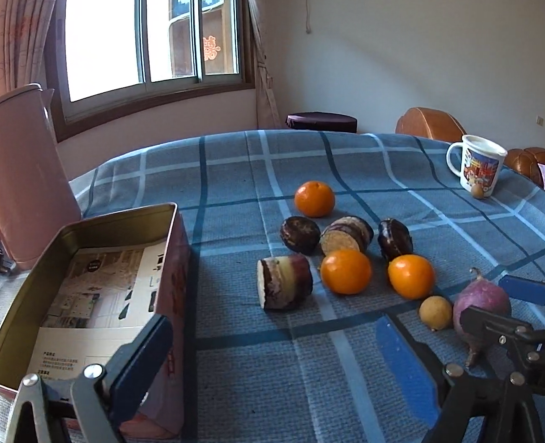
Can you see a tin? -> yes
How far back from the lens is pixel [469, 238]? A rough figure will do. -> 25 centimetres
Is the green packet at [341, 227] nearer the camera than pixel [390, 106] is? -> not in frame
Between pixel [370, 42] and pixel [219, 225], which is nearer the lens? -> pixel [219, 225]
